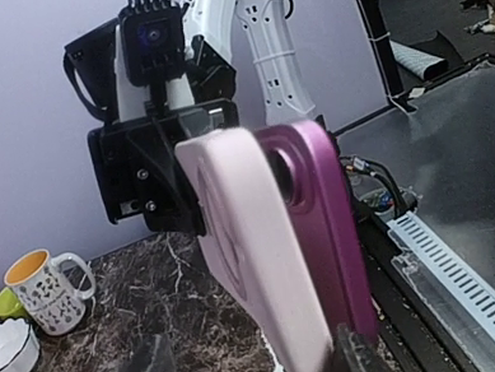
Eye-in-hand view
Operator: After going 1 in forward, am I still short of the pale pink phone case at pixel <250, 246>? Return a boolean.
Robot: false
Operator: In the eye-in-hand camera, how far vertically is the pale pink phone case at pixel <250, 246> from the gripper's approach line?
Robot: 0.9 in up
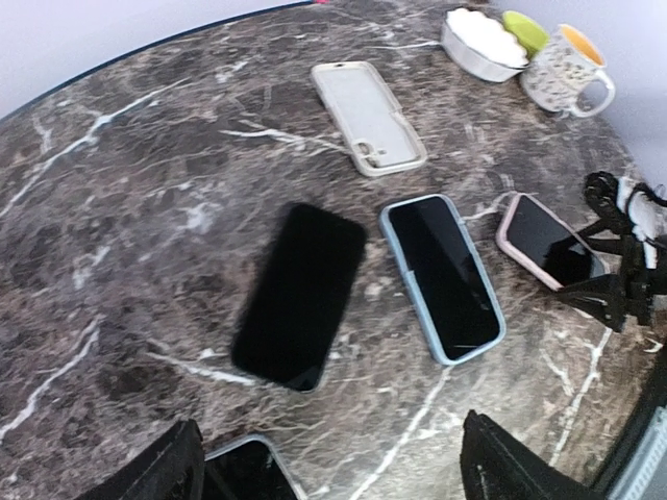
Operator: After going 20 in forward, am I still short of the pale pink phone case at pixel <501, 236>? Return a boolean.
Robot: false
